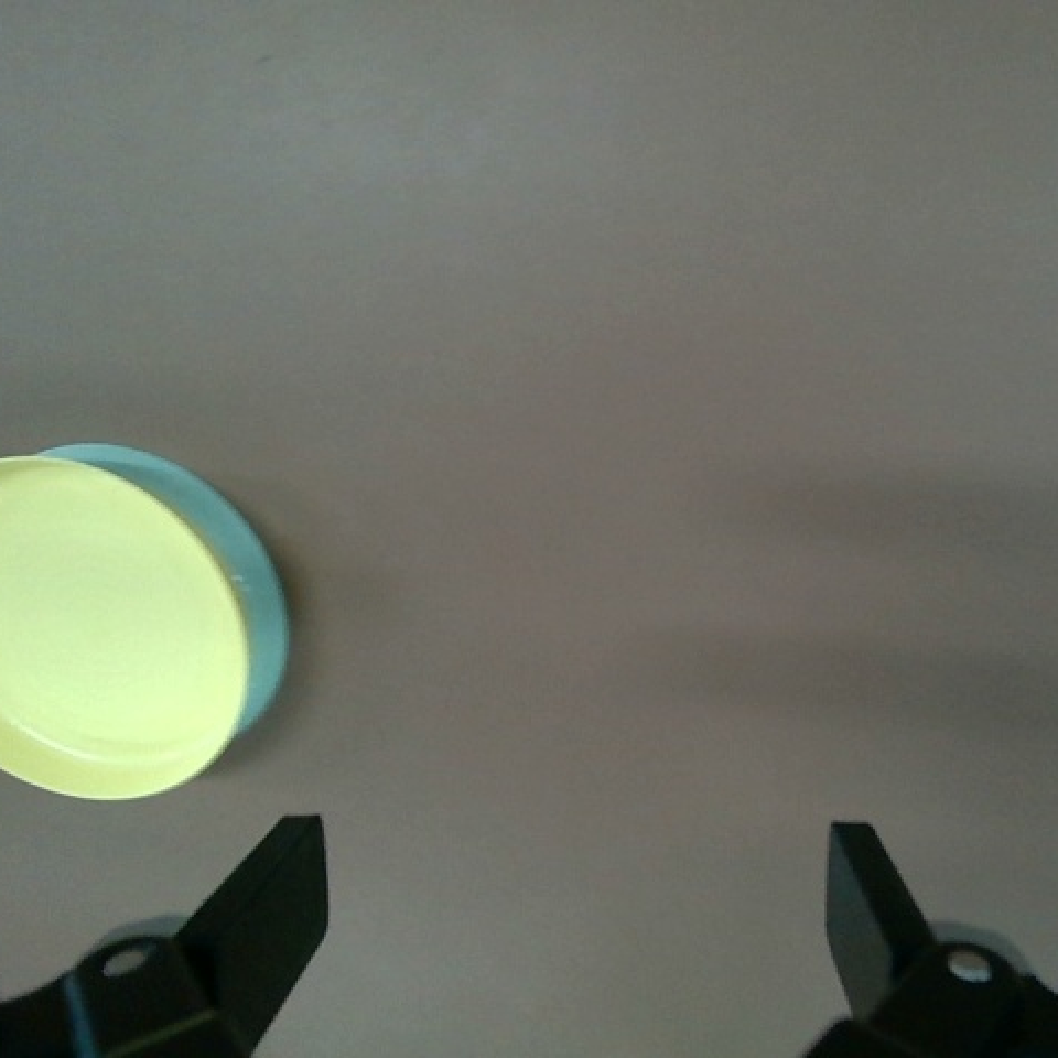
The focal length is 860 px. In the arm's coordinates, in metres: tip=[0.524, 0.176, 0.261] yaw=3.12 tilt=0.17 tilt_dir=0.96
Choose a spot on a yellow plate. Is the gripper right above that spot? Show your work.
Yellow plate: at (76, 627)
Where the gripper would land: (664, 518)
Offset right in the image ~ -0.314 m
Offset up in the image ~ -0.061 m
Image right, in the arm's axes = (cos(yaw), sin(yaw)) = (cos(3.12), sin(3.12)) = (-1.000, 0.022)
Image up, in the arm's axes = (-sin(yaw), cos(yaw)) = (-0.022, -1.000)
Move = offset right * image right + offset up * image up = -0.314 * (-1.000, 0.022) + (-0.061) * (-0.022, -1.000) = (0.315, 0.054) m
Target = tip + move = (0.524, 0.176) + (0.315, 0.054) = (0.839, 0.230) m
Length of the move = sqrt(0.315**2 + 0.054**2) = 0.320 m
Lined up (within 0.02 m)? 0.320 >= 0.02, so no
